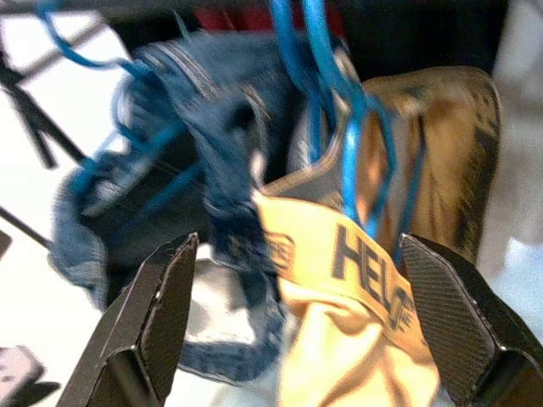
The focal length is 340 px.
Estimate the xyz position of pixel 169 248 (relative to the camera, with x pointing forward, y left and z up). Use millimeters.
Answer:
(98, 29, -14)

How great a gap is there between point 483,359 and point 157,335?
0.229ft

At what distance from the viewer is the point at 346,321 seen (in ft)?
0.441

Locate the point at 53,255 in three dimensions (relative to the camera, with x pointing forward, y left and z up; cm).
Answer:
(26.3, 16.8, -4.4)

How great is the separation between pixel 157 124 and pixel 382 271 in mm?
212

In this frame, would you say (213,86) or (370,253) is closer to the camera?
(370,253)

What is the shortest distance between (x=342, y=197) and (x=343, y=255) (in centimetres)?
2.8

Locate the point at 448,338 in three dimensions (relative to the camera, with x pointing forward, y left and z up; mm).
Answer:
(86, -45, -35)

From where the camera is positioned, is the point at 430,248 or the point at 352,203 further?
the point at 352,203

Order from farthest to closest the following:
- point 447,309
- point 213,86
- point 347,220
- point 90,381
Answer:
point 213,86, point 347,220, point 447,309, point 90,381

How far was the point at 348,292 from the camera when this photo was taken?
0.133 meters

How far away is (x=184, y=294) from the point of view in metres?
0.097

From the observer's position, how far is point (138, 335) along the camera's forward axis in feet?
0.225

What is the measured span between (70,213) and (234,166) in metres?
0.129

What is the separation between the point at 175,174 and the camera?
298 millimetres

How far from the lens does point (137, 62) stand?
24.7 cm

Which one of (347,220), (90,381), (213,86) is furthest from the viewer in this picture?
(213,86)

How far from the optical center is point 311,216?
0.134 m

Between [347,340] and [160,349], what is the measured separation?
0.273ft

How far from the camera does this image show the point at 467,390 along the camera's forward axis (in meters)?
0.077

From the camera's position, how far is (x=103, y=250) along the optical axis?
0.251 m

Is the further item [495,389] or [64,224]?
[64,224]
